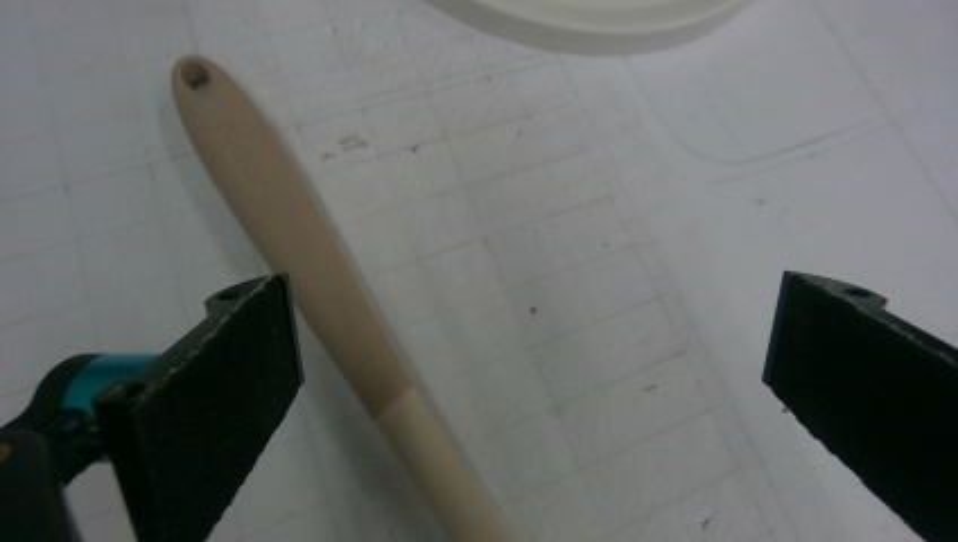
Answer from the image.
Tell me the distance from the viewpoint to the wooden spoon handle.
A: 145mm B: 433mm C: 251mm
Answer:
A
